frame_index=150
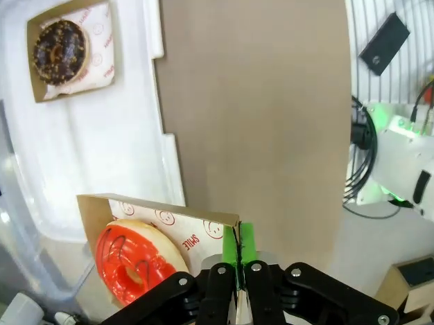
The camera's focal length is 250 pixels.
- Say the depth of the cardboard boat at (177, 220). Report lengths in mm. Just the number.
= 159
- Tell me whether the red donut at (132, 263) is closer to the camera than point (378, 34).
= yes
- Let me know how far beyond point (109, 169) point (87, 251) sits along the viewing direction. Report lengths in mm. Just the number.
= 63
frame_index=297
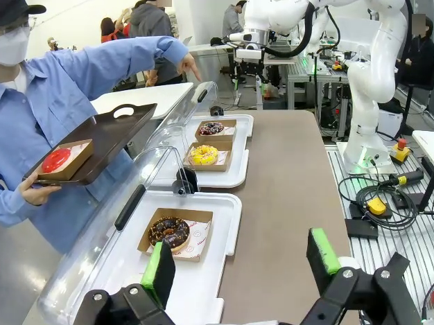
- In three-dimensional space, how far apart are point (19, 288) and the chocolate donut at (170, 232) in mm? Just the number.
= 1782
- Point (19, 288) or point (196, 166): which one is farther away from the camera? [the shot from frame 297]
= point (19, 288)
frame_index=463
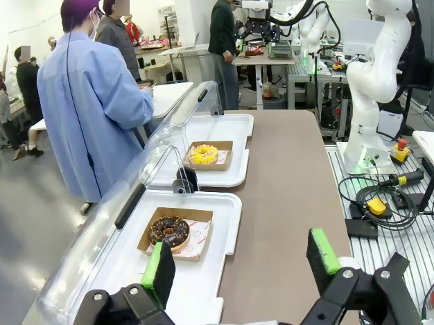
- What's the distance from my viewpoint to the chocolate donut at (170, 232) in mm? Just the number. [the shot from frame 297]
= 533
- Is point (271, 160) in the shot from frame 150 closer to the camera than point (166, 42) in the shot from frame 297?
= yes
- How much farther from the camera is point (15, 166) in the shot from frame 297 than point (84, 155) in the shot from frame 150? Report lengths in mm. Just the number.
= 137
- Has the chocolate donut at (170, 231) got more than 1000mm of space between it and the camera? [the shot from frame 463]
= no
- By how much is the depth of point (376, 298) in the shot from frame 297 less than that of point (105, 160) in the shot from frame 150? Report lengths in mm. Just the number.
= 267
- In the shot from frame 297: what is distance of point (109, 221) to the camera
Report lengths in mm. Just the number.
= 349
